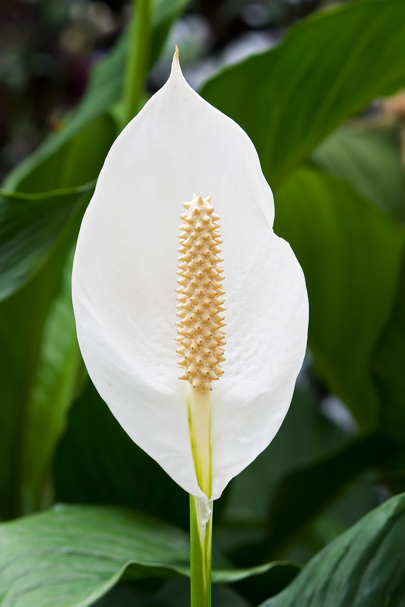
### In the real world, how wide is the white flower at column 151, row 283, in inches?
2.5 inches

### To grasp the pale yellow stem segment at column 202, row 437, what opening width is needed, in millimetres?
Somewhere near 6 millimetres.

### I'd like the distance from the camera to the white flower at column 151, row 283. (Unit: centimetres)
Roughly 27.0 centimetres from the viewpoint.

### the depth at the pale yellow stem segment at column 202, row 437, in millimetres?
Around 260 millimetres.

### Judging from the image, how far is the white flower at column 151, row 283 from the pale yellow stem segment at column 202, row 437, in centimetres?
Approximately 4.7 centimetres.

